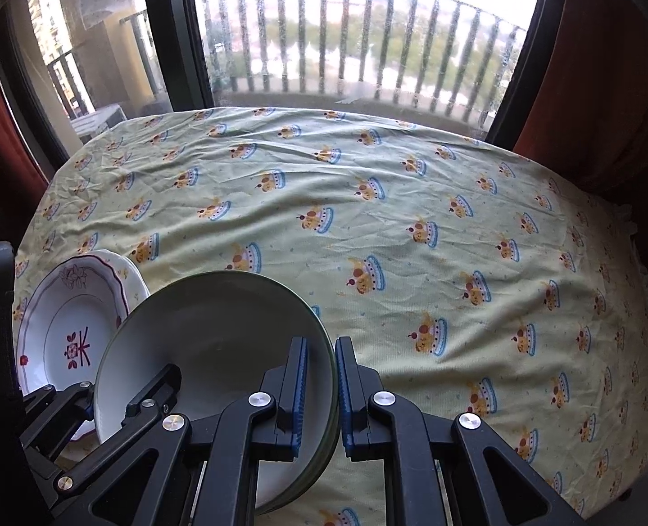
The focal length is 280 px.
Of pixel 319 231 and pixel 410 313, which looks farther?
pixel 319 231

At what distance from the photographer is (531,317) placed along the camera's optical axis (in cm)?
24.2

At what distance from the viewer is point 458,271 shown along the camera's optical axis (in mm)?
268

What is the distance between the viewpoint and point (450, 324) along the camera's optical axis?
0.238m

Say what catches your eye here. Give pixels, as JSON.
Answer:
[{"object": "window", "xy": [358, 43]}]

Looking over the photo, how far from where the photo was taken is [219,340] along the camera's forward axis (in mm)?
146

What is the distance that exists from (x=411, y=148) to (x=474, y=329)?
272 mm

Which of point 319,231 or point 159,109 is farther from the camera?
point 159,109

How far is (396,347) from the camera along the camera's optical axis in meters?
0.227

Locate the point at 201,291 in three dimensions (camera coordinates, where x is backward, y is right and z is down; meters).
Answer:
(-0.145, -0.069, 0.015)

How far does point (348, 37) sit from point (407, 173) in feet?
1.297

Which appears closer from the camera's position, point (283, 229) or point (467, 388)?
point (467, 388)

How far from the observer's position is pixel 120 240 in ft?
0.890

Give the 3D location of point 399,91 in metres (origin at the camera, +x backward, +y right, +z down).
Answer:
(-0.545, 0.177, -0.404)

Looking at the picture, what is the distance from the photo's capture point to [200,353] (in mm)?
144

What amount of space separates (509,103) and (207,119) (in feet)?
2.098

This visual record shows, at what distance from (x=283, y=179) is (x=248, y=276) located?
0.701 ft

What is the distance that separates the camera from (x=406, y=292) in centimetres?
25.4
